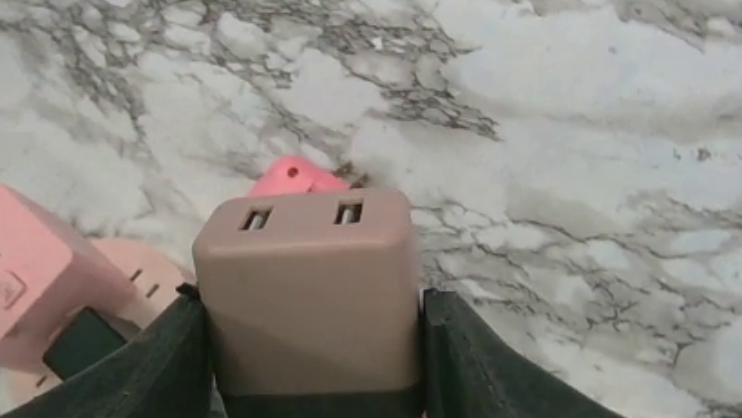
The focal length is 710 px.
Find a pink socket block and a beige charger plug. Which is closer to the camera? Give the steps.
Pink socket block: pixel (2, 279), depth ≈ 29.4 cm
Beige charger plug: pixel (308, 275), depth ≈ 12.5 cm
Depths: 12.5 < 29.4
Closer: beige charger plug
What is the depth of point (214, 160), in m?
0.40
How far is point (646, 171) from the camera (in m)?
0.36
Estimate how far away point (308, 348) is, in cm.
13.1
